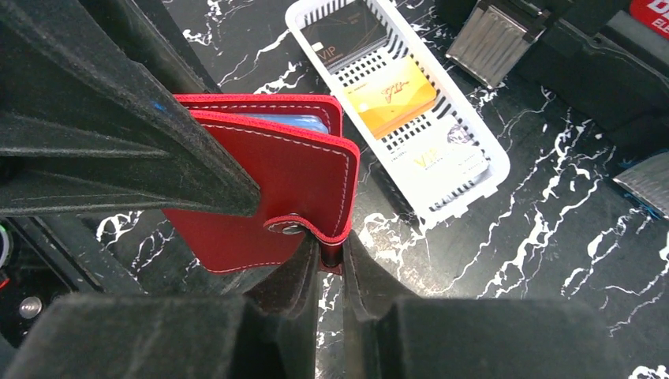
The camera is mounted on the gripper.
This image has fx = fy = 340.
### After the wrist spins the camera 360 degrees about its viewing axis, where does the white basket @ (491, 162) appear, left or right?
right

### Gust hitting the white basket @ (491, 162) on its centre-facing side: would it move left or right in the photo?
right

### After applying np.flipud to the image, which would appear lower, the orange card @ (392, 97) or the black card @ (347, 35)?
the black card

